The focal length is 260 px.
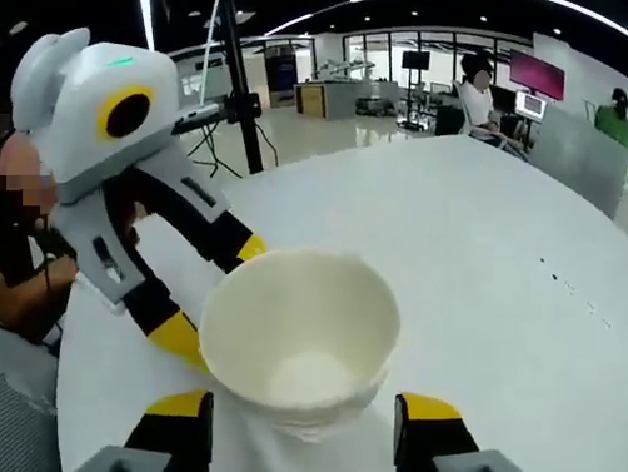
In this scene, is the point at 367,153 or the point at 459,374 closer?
the point at 459,374

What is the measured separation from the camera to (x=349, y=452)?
0.13 meters

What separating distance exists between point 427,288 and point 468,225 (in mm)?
160

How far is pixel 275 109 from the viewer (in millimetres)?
6115

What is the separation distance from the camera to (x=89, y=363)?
0.567 ft

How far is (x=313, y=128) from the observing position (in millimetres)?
4005

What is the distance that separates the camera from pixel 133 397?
0.500ft

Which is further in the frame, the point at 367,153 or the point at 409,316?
the point at 367,153

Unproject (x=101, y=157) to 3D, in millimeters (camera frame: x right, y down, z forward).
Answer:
(-96, -40, 88)

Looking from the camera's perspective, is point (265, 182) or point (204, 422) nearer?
point (204, 422)

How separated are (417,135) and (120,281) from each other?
4.04m

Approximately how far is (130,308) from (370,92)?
209.03 inches

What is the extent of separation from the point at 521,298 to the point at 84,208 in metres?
0.38

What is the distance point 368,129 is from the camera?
3847mm

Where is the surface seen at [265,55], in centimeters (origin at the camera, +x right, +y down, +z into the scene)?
(-102.7, -420.1, 495.3)

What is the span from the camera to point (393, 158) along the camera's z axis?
569mm

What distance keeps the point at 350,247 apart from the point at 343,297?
7.80 inches

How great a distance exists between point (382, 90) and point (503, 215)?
199.04 inches

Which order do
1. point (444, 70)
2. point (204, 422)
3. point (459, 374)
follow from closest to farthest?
point (204, 422) → point (459, 374) → point (444, 70)

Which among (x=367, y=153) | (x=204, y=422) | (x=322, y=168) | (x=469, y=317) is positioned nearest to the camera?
(x=204, y=422)

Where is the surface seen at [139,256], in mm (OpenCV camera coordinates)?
(-91, 8, 116)

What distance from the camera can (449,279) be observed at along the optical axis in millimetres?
255

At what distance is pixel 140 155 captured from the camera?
0.12 meters
